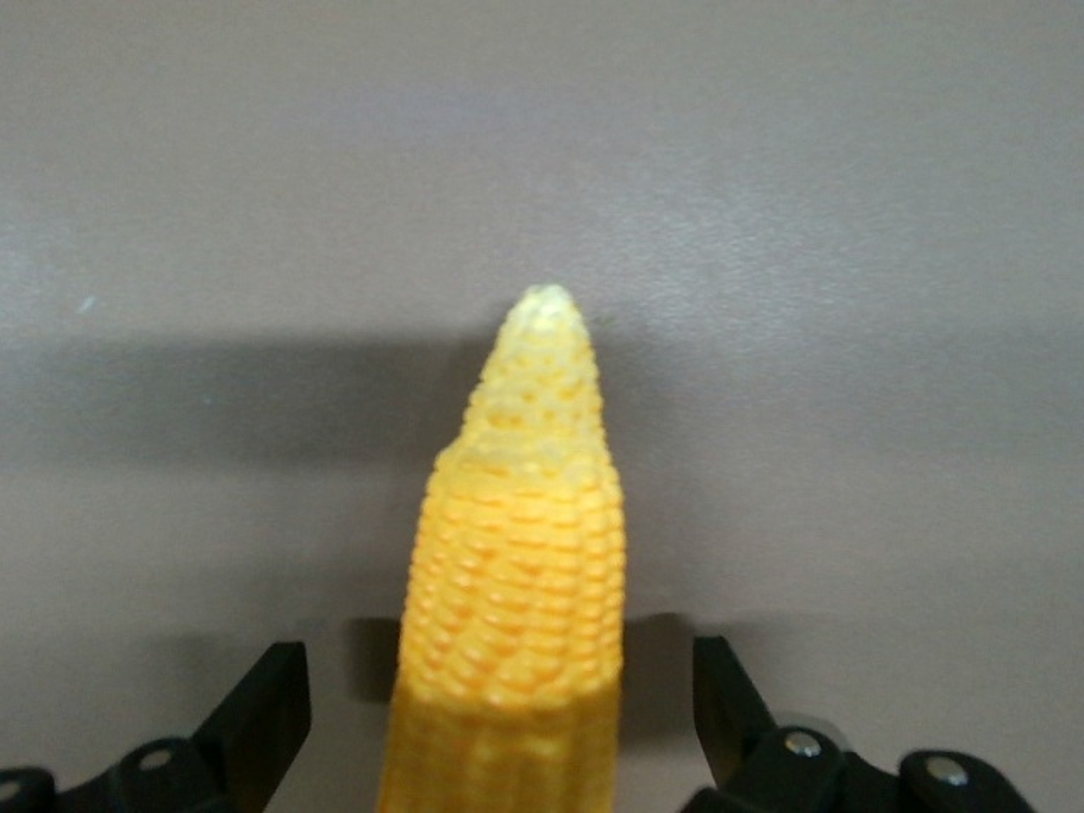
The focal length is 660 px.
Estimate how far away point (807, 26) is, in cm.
13.8
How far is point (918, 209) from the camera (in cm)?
14.3
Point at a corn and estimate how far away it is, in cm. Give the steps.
Position in the image: (505, 698)
Edges: (416, 546), (624, 558)
Span in the image = sqrt((624 - 416)**2 + (558 - 546)**2) = 208 px
Physical span ~ 3.9 cm
Distance = focal length * physical span / span in the image = 660 * 3.9 / 208 = 12.4 cm
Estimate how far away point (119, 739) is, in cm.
15.7
